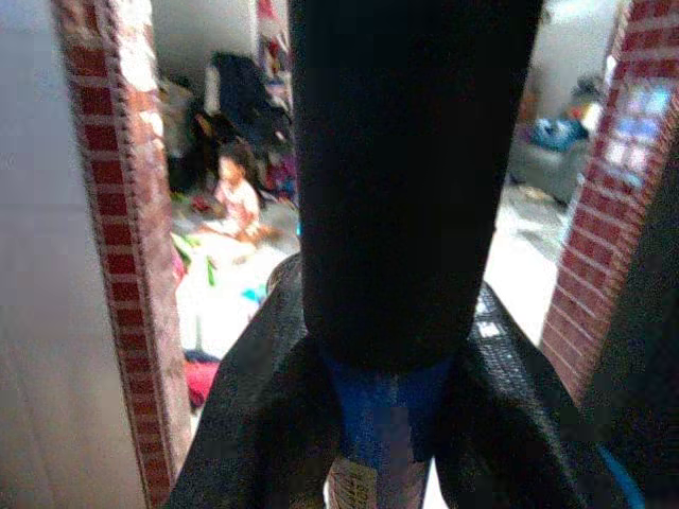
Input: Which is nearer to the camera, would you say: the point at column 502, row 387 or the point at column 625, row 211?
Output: When the point at column 502, row 387 and the point at column 625, row 211 are compared by distance to the camera, the closer is the point at column 502, row 387.
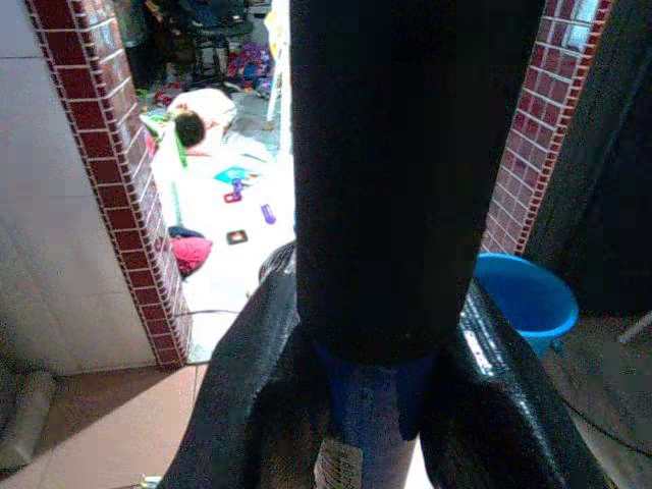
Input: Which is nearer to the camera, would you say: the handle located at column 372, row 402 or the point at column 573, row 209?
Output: When the handle located at column 372, row 402 and the point at column 573, row 209 are compared by distance to the camera, the closer is the handle located at column 372, row 402.
